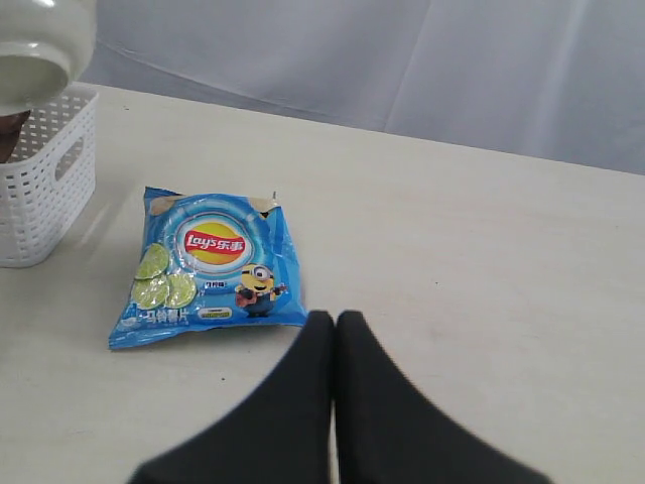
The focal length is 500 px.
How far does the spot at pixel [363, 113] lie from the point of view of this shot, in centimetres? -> ~85.5 centimetres
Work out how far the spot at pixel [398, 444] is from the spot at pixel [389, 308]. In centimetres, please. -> ~34.7 centimetres
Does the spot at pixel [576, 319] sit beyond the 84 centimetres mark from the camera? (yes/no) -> no
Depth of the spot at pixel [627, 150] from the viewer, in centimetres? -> ~84.2 centimetres
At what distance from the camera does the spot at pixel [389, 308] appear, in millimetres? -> ~405 millimetres
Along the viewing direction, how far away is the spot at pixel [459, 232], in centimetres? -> ~51.0 centimetres
